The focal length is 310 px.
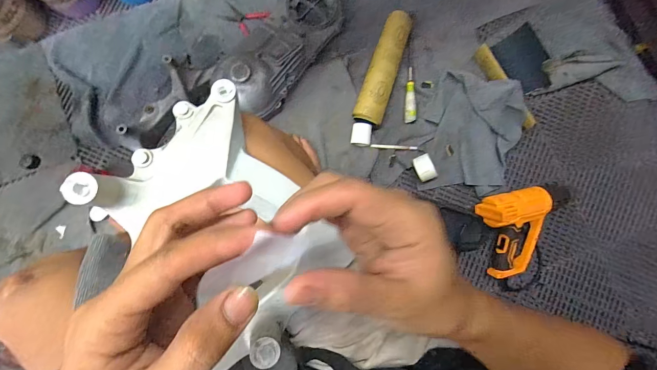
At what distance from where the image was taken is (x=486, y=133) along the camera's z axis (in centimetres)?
78.4

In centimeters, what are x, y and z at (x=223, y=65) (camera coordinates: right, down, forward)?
(-24.6, -28.0, 72.1)

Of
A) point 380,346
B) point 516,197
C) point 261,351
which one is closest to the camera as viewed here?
point 261,351

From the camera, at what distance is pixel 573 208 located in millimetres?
802

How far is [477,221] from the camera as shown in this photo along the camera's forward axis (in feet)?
2.519

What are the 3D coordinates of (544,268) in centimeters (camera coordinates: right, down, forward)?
(53.3, 20.5, 79.0)

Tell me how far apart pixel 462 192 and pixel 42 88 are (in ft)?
3.692

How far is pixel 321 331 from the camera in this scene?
33.3 centimetres

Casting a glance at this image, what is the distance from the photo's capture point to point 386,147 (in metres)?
0.792

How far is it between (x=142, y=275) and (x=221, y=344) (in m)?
0.044

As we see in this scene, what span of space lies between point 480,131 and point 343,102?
35.1cm

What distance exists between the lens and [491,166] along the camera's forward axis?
30.70 inches

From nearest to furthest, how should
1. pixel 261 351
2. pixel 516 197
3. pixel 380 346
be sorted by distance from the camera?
pixel 261 351, pixel 380 346, pixel 516 197

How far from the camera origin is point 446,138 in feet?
2.609

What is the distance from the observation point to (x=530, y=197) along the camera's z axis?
0.709 metres

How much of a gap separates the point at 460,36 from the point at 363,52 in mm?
272

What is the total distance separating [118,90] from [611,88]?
1.292 m

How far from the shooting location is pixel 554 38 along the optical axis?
0.763m

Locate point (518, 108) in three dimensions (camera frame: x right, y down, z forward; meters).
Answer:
(0.451, -0.182, 0.750)

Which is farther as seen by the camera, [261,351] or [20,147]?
[20,147]

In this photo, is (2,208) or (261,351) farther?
(2,208)

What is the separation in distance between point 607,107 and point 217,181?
1.011 metres
